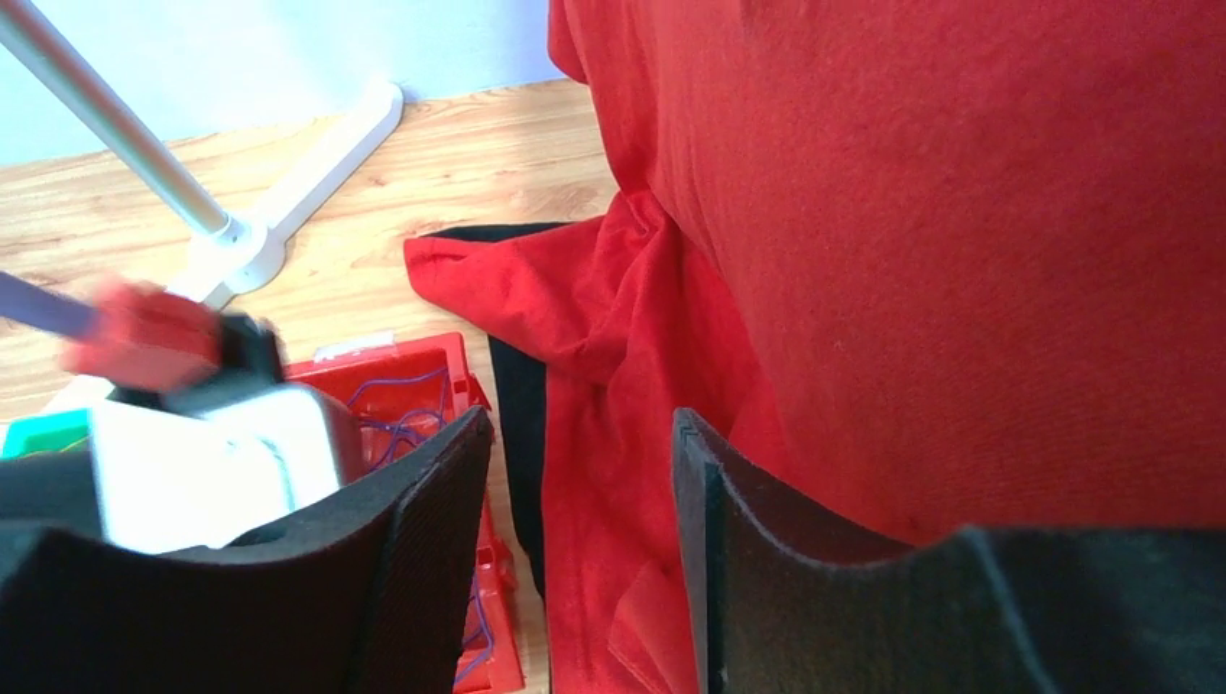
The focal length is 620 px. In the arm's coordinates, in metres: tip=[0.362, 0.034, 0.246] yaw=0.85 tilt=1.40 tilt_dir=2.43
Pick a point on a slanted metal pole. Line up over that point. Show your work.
Slanted metal pole: at (39, 46)
Spot straight below the gripper: (613, 580)
Offset right in the image ≈ -0.275 m
Offset up in the image ≈ 0.219 m
Image right, in the arm's axes = (cos(yaw), sin(yaw)) = (cos(0.85), sin(0.85)) = (0.660, 0.751)
Image up, in the arm's axes = (-sin(yaw), cos(yaw)) = (-0.751, 0.660)
Move = offset right · image right + offset up · image up = -0.275 · (0.660, 0.751) + 0.219 · (-0.751, 0.660) = (-0.346, -0.062) m
Goal = tip + move = (0.362, 0.034) + (-0.346, -0.062) = (0.016, -0.028) m
Length of the move = √((-0.346)² + (-0.062)²) = 0.352 m
Lined up already (within 0.02 m)? 0.352 ≥ 0.02, so no
